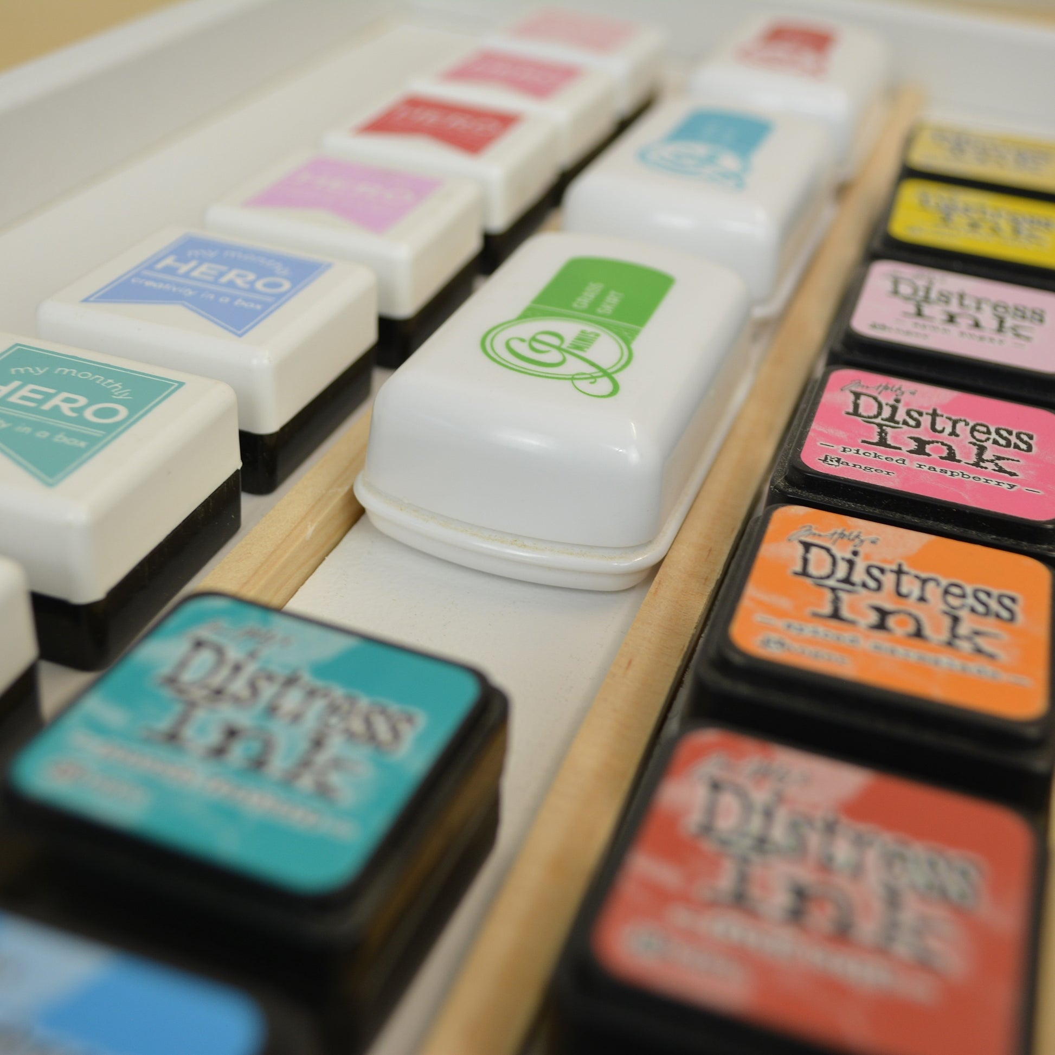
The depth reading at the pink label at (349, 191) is 20.2 cm.
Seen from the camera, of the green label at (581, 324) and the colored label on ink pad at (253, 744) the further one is the green label.
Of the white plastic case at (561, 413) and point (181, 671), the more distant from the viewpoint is the white plastic case at (561, 413).
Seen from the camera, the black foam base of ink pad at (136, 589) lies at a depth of 15.7 cm.
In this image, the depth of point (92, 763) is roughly 13.1 cm.
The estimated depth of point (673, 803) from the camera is 13.4 cm.
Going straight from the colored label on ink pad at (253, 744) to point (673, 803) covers 3.0 cm.
